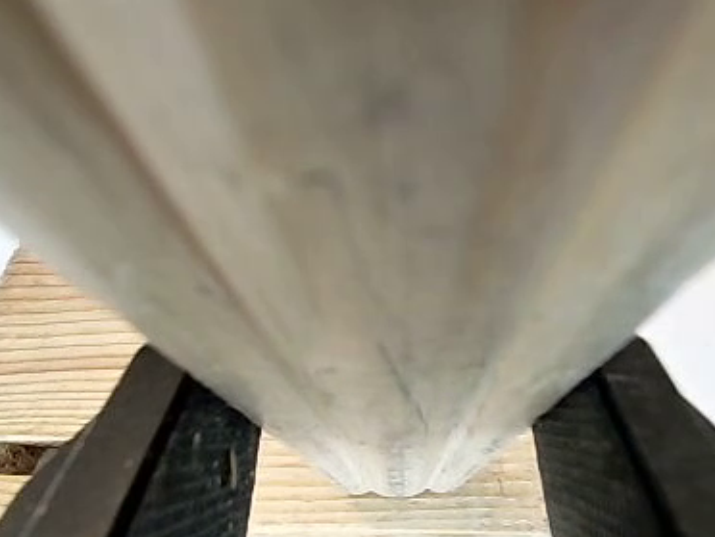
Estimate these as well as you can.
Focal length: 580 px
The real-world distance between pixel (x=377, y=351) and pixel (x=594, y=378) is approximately 3cm.
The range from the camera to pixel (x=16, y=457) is 20cm.
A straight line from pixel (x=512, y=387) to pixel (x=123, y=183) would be 5cm long.
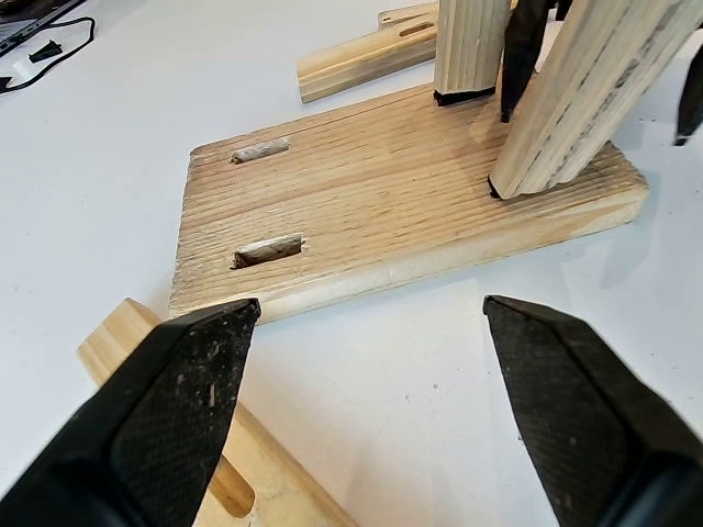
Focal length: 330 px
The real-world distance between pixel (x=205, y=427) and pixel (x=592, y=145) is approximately 17cm.
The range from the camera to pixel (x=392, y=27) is 29cm.
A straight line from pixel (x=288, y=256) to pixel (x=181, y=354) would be 11cm long.
